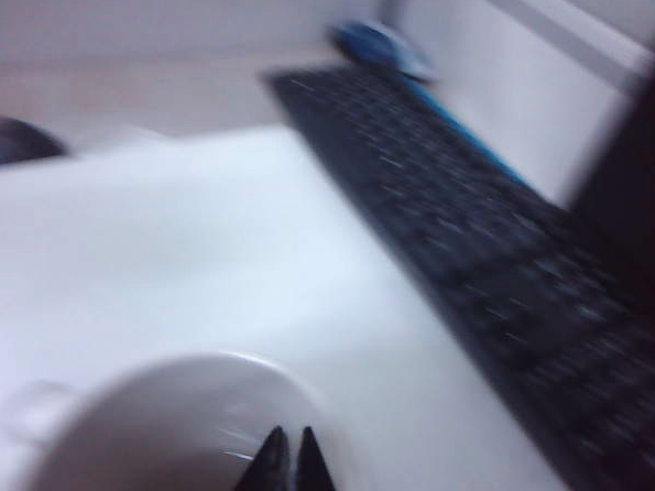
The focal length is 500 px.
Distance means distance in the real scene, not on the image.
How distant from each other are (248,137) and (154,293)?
0.174 meters

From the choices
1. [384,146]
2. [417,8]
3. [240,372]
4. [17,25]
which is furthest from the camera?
[417,8]

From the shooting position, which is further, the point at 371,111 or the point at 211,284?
the point at 371,111

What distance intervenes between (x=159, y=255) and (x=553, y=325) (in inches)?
9.71

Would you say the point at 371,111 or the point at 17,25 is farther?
the point at 17,25

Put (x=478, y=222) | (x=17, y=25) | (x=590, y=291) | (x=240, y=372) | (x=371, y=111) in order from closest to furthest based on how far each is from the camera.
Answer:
1. (x=240, y=372)
2. (x=590, y=291)
3. (x=478, y=222)
4. (x=371, y=111)
5. (x=17, y=25)

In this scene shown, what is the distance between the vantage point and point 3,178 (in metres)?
0.359

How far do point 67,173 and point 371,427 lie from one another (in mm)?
280

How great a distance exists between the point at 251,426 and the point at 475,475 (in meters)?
0.150

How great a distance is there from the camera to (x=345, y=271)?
33.6 cm

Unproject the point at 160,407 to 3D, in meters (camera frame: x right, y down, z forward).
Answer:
(-0.048, 0.047, 0.146)

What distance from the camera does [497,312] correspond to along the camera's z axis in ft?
0.960

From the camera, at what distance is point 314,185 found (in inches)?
15.45

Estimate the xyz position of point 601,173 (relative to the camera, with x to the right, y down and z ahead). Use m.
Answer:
(0.132, -0.035, 0.240)

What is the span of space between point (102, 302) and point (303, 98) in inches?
9.46

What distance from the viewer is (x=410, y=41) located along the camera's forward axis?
65.3 centimetres

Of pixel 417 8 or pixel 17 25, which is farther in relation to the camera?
pixel 417 8

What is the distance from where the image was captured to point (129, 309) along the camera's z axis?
297 mm

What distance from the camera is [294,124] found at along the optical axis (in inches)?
16.92

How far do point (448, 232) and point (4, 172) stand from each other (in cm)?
31.6

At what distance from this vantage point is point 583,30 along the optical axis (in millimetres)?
429

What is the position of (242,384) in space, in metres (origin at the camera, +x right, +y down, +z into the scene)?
(-0.025, 0.041, 0.150)

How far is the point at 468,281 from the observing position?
12.10 inches
